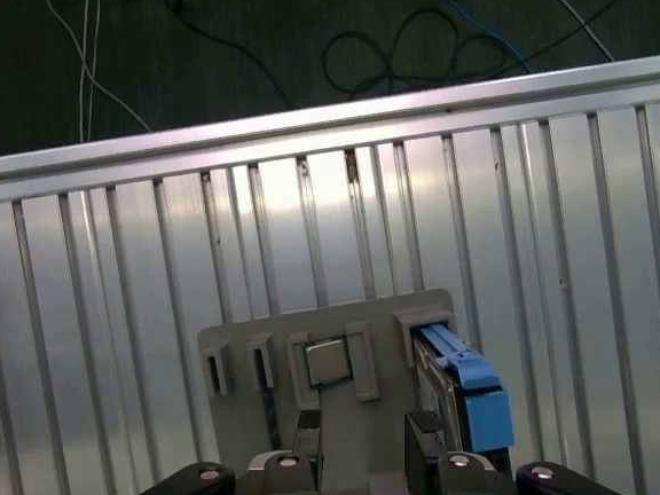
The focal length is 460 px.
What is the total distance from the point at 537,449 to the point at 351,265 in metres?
0.219

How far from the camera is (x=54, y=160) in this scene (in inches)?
14.69

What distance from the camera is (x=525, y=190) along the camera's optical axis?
36.9 cm

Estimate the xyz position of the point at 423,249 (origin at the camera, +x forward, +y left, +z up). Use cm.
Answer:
(36.9, -7.6, -0.2)

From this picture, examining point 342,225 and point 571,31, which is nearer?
point 342,225

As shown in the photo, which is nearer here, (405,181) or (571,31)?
(405,181)

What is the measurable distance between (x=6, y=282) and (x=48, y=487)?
0.176 meters

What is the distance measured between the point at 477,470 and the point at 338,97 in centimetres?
117.9

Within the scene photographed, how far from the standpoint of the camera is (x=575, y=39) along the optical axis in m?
1.182

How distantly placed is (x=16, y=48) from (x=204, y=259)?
126.3 centimetres

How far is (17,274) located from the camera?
1.240 ft

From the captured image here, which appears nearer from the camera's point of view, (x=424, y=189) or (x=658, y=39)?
(x=424, y=189)

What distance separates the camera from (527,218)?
36.9 centimetres

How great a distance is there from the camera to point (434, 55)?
1.190 m

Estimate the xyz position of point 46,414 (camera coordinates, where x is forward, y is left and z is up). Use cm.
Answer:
(37.7, 23.8, -14.0)

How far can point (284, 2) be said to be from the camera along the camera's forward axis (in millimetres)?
1203

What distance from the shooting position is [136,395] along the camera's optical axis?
1.231 ft

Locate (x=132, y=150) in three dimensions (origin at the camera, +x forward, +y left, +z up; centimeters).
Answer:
(37.3, 16.1, 7.9)

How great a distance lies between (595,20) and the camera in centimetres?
118.1

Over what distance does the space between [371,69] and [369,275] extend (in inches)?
37.68

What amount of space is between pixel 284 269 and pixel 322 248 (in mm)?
36
